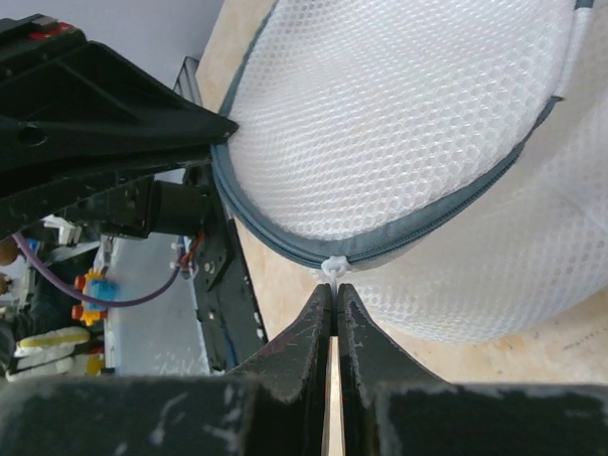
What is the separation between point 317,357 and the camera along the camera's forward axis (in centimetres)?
8.6

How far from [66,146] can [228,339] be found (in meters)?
0.32

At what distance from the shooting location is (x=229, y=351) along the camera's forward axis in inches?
18.03

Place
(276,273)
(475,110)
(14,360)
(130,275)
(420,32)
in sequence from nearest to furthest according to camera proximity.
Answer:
(475,110)
(420,32)
(276,273)
(130,275)
(14,360)

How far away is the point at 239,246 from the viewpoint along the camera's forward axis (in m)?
0.48

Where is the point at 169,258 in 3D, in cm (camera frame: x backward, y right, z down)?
(-66.5, -19.6, 4.5)

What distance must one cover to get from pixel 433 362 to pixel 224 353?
27.5 cm

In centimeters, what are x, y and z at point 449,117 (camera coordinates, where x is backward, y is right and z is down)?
(-13.5, 4.7, -3.5)

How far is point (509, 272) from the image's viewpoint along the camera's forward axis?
0.16 meters

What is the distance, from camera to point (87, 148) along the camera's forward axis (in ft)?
0.62

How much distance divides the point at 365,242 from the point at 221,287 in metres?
0.38

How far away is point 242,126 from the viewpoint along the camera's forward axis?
21.0 cm

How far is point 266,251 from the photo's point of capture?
0.43 metres

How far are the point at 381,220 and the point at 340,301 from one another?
3.2 cm

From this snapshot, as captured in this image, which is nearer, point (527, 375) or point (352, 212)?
point (352, 212)

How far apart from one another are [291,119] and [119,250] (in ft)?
2.79

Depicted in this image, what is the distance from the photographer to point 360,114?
0.16m

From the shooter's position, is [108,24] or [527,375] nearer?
[527,375]

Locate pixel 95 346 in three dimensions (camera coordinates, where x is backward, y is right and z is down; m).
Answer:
(-2.997, -1.366, 0.784)

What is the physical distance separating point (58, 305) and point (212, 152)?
2998 mm

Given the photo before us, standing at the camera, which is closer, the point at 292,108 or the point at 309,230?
the point at 309,230

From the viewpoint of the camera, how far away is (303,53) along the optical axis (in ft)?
0.67

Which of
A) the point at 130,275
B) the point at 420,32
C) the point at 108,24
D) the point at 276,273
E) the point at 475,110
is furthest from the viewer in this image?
the point at 130,275
